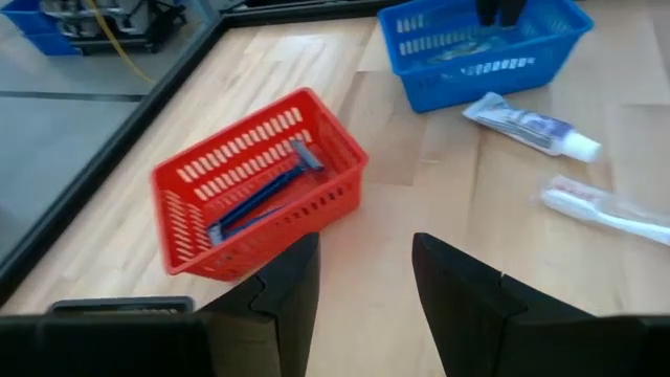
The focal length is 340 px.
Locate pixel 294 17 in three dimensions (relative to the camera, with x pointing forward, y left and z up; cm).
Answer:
(48.6, 6.2, 25.1)

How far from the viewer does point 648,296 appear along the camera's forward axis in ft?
0.63

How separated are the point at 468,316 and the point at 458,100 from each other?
10.73 inches

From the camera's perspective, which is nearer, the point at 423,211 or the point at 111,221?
the point at 423,211

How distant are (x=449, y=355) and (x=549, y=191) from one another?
200 mm

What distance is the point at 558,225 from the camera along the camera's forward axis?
22.8 centimetres

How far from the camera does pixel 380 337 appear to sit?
0.21m

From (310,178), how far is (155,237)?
0.16m

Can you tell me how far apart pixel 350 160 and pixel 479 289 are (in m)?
0.19

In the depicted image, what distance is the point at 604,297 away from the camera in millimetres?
197

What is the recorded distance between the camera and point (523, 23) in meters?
0.33

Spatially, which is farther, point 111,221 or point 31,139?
point 31,139

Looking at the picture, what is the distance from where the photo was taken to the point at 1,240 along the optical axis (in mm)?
1687

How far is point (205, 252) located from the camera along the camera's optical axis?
217 millimetres

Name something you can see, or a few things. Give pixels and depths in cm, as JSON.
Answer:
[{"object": "wrapped toothbrush", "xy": [606, 209], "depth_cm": 22.0}, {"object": "white tube", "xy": [529, 124], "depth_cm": 26.0}, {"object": "red basket", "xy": [257, 189], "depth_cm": 31.3}]

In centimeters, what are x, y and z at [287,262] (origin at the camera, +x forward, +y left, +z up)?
(8.4, 1.2, -1.7)

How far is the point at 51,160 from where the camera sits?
6.528ft

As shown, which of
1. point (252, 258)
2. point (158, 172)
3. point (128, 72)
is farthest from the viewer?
point (128, 72)
